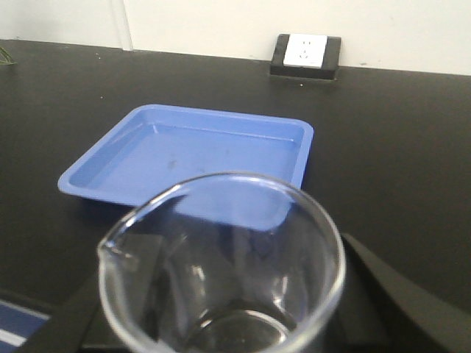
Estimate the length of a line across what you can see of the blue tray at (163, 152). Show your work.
Real span ≈ 36.4 cm
Opposite edges: (74, 163), (313, 135)
Apparent span = √((313 - 74)² + (163 - 135)²) = 241 px
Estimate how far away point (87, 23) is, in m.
1.04
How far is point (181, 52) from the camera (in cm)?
99.7
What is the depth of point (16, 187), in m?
0.54
